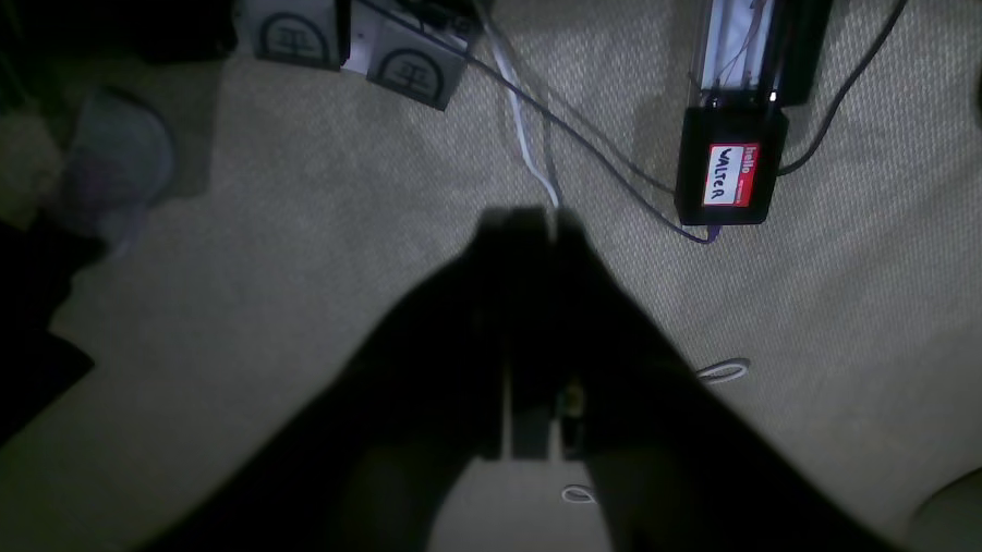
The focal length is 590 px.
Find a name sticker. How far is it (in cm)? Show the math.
Location: (730, 164)
Edge pixels: (727, 207), (735, 143)
Apparent span = sqrt((735 - 727)^2 + (207 - 143)^2) = 64 px
Real span ≈ 7.2 cm
Depth = focal length * real span / apparent span = 590 * 7.2 / 64 = 66.4 cm
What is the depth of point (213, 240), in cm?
81.4
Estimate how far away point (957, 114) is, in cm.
67.6
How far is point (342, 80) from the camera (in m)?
0.673
